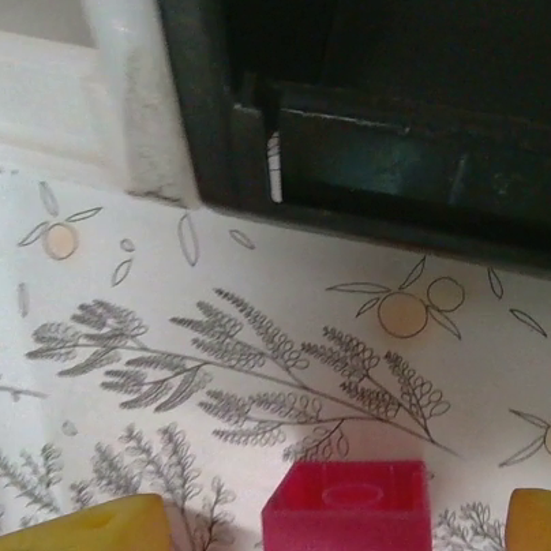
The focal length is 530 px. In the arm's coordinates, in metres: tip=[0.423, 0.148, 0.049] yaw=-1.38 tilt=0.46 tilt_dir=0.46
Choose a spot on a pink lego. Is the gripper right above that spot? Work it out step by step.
Pink lego: at (347, 539)
Going straight down, the gripper lands at: (341, 507)
Offset right in the picture ≈ 0.001 m
Offset up in the picture ≈ -0.005 m
Picture right, in the arm's axes = (cos(yaw), sin(yaw)) = (cos(-1.38), sin(-1.38)) = (0.190, -0.982)
Picture up, in the arm's axes = (-sin(yaw), cos(yaw)) = (0.982, 0.190)
Move = offset right * picture right + offset up * picture up = 0.001 * (0.190, -0.982) + (-0.005) * (0.982, 0.190) = (-0.005, -0.002) m
Goal = tip + move = (0.423, 0.148) + (-0.005, -0.002) = (0.418, 0.146) m
Length of the move = sqrt((-0.005)^2 + (-0.002)^2) = 0.005 m
Lined up (within 0.02 m)? 0.005 < 0.02, so yes
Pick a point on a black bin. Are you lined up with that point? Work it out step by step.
Black bin: at (463, 191)
Going straight down, the gripper lands at: (341, 507)
Offset right in the picture ≈ 0.022 m
Offset up in the picture ≈ 0.055 m
Picture right, in the arm's axes = (cos(yaw), sin(yaw)) = (cos(-1.38), sin(-1.38)) = (0.190, -0.982)
Picture up, in the arm's axes = (-sin(yaw), cos(yaw)) = (0.982, 0.190)
Move = offset right * picture right + offset up * picture up = 0.022 * (0.190, -0.982) + 0.055 * (0.982, 0.190) = (0.058, -0.011) m
Goal = tip + move = (0.423, 0.148) + (0.058, -0.011) = (0.481, 0.137) m
Length of the move = sqrt(0.058^2 + (-0.011)^2) = 0.059 m
Lined up (within 0.02 m)? 0.059 >= 0.02, so no
